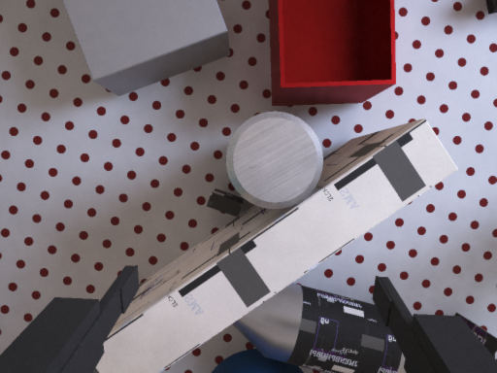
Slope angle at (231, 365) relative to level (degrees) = 90
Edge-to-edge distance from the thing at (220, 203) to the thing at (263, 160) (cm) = 0.8
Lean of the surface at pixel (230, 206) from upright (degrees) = 89
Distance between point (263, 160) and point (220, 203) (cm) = 9.2
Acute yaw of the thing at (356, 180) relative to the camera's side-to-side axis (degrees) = 34
